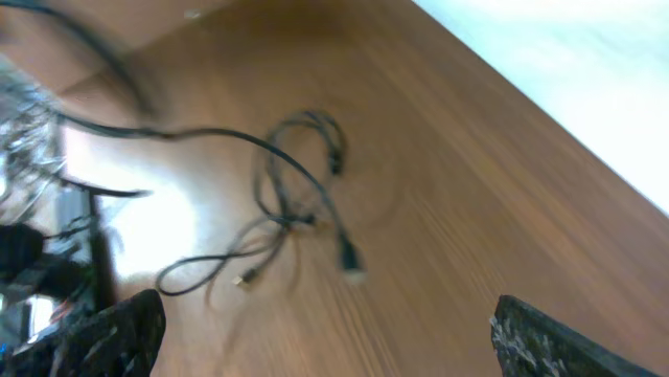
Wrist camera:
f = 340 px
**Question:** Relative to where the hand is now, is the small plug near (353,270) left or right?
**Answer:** right

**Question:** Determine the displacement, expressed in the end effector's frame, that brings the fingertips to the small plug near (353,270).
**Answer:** 2.9 cm to the right, then 22.9 cm down, then 30.9 cm forward

